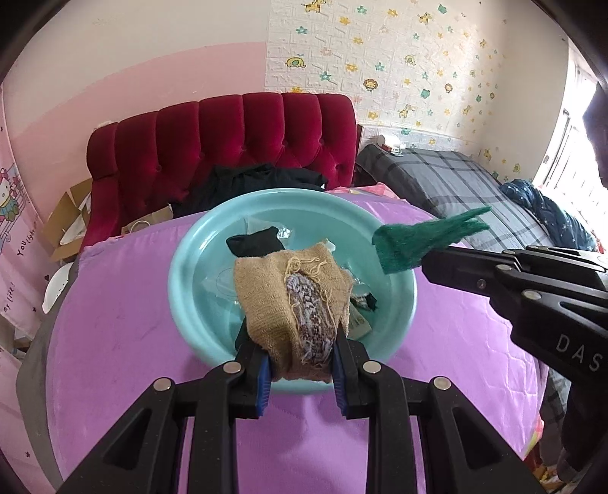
The point at [299, 86] nearer to the lens than the point at [395, 393]? Return a boolean.
False

Using depth, how far is the point at [103, 314] from the point at [299, 86] (millimeters)? Use a full sentence.
The vector from the point at [103, 314] to the point at [299, 86] has a length of 1145 mm.

From where this photo was taken, how far away is the point at [471, 165] (millimeters)? Use a full sentence.
The depth of the point at [471, 165] is 1350 mm.

camera to the point at [245, 163] longer than camera to the point at [141, 329]? Return a boolean.
True

Depth check: is the point at [103, 314] in front of the point at [360, 404] from the camera's point of view? Return a boolean.
False

Please compute the straight-line distance between the point at [245, 163] and the point at [395, 393]. (Unit: millimeters) Use a full sentence.
Measured in 3D, the distance from the point at [245, 163] to the point at [395, 393] is 1002 mm.

